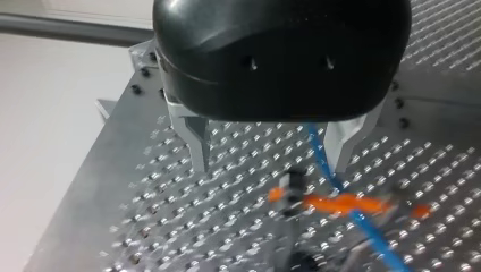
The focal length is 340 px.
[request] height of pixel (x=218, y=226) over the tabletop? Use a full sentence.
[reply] Relative to the tabletop, the height of pixel (x=218, y=226) is 0.0 centimetres.
